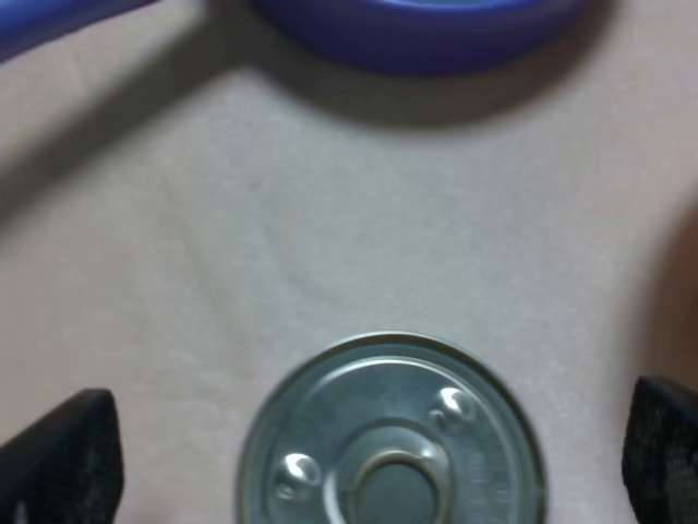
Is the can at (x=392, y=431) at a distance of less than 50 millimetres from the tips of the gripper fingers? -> Yes.
